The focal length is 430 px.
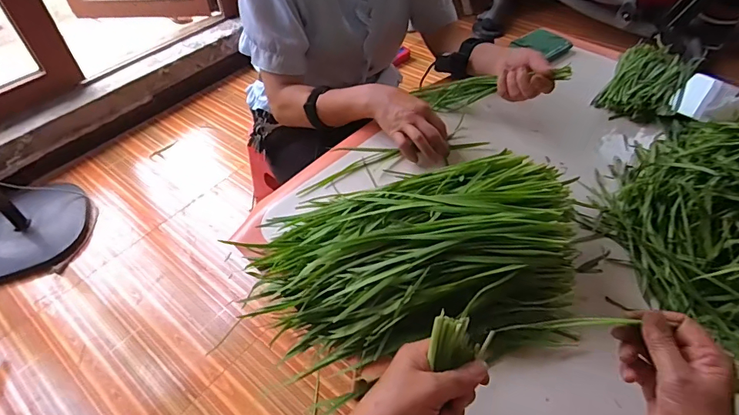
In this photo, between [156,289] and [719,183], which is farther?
[156,289]

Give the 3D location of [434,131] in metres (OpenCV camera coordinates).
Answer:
(0.094, -0.111, 0.634)

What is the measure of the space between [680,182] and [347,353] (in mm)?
436

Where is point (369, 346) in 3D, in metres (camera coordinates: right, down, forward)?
(-0.001, 0.146, 0.459)

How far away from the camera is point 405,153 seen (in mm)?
662

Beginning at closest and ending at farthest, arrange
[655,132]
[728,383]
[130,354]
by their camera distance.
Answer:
1. [728,383]
2. [655,132]
3. [130,354]

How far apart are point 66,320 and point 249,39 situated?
106.8 centimetres

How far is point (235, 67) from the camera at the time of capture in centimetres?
220.4

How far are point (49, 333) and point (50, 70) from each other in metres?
1.086

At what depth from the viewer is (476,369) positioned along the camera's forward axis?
37.4cm

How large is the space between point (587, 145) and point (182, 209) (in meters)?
1.360

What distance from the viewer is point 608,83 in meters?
0.784

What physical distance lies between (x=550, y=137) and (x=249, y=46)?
0.553m

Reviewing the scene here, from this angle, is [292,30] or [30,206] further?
[30,206]

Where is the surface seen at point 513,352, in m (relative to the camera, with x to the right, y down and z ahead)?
(0.151, 0.153, 0.470)

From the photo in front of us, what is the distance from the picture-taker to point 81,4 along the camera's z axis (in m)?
2.202

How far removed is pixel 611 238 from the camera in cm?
56.9

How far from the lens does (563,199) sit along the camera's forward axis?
0.492 m

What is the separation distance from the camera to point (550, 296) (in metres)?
0.481

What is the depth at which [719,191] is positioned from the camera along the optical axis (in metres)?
0.503

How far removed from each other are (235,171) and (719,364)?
1.579 m

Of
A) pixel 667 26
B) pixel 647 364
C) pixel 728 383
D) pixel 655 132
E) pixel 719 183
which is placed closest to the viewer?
pixel 728 383

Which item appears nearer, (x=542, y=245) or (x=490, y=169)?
(x=542, y=245)
